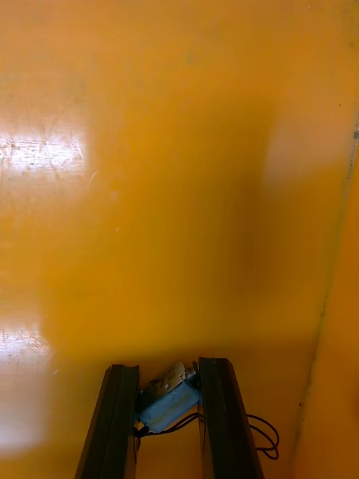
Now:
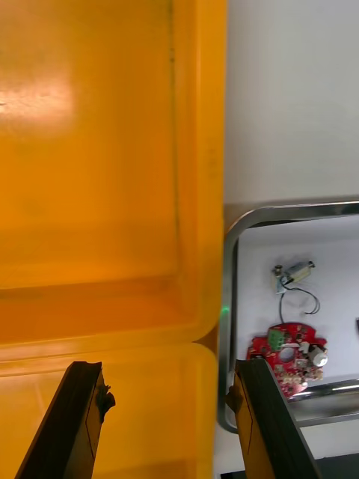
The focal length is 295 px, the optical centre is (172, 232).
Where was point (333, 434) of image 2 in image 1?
out of view
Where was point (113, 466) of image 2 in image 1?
out of view
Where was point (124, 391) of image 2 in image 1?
out of view
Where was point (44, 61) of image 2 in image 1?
[84, 103]
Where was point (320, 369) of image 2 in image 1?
out of view
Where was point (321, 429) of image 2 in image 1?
out of view
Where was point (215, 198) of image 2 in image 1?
out of view
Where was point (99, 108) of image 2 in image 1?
[192, 218]
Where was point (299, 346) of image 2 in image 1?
out of view
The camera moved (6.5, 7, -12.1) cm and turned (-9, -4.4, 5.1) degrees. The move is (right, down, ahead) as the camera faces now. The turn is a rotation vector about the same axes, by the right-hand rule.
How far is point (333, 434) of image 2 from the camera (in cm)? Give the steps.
Same point in image 1: out of view, so can't triangulate
Estimated depth ≈ 38.7 cm
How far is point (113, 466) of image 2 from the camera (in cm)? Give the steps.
Same point in image 1: out of view, so can't triangulate
Estimated depth ≈ 35.4 cm
